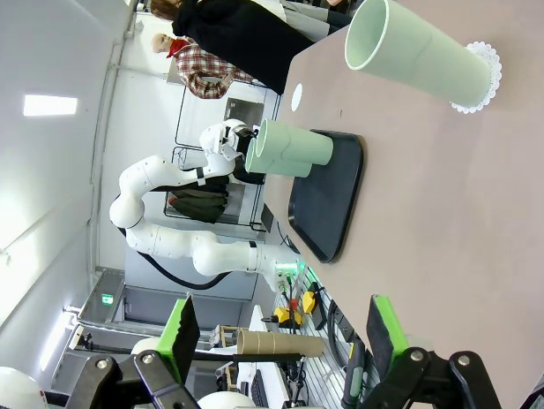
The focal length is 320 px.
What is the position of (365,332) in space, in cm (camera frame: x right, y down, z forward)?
(14.9, 20.3, 46.7)

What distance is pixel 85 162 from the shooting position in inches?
140.74

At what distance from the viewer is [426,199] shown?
0.390 m

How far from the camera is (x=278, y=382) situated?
101.8cm

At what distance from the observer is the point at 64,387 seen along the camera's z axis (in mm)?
2421

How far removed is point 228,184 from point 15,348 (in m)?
3.639

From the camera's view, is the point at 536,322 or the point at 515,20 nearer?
the point at 536,322

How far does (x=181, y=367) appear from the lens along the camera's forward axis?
10.5 cm

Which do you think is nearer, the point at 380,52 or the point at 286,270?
the point at 380,52

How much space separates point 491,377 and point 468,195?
20.2 cm

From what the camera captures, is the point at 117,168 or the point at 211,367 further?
the point at 117,168

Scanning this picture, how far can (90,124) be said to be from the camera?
354.5 centimetres

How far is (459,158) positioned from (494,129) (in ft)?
0.200

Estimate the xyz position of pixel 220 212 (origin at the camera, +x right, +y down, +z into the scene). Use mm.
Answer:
(-737, 112, 4568)

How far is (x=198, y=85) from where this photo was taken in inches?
91.24

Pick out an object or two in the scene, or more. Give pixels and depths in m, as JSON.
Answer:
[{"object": "loose coaster", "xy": [296, 97], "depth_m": 1.036}]

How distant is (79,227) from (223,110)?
2.518 meters

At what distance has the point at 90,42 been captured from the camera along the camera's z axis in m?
2.930
